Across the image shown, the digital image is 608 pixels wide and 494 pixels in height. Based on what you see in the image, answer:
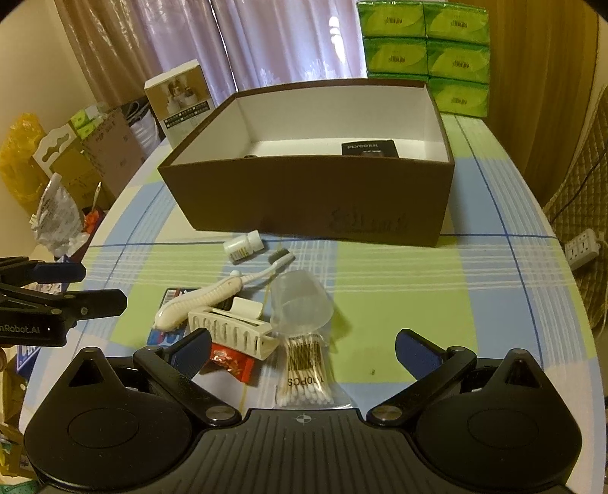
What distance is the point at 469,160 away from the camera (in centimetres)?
39.1

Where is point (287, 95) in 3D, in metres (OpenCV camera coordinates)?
(-0.028, -0.293, 0.434)

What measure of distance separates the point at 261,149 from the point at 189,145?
0.177 m

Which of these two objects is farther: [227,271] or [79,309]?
[227,271]

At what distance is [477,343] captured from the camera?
0.763 ft

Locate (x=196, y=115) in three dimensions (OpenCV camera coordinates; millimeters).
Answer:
(-245, -339, 557)

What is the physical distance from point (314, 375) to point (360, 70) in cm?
146.0

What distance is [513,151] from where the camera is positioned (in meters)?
0.616

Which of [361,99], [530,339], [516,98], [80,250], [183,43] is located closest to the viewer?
[530,339]

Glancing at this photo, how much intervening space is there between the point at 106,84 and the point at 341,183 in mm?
2008

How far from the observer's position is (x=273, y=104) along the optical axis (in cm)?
45.6

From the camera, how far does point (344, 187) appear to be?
0.904 ft

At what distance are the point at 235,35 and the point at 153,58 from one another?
19.47 inches

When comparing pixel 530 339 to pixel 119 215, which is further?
pixel 119 215

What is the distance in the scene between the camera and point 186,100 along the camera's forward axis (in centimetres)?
52.0

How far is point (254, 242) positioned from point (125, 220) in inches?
12.58

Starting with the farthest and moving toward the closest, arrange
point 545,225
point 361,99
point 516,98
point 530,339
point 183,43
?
point 183,43 → point 516,98 → point 361,99 → point 545,225 → point 530,339

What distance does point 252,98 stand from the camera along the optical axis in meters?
0.454

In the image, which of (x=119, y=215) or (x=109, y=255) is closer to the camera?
(x=109, y=255)

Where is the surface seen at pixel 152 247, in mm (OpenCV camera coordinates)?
(-240, -24, 410)

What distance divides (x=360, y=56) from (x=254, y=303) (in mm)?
1392

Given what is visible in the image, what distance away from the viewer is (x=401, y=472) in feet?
0.127

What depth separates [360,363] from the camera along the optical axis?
0.250 meters
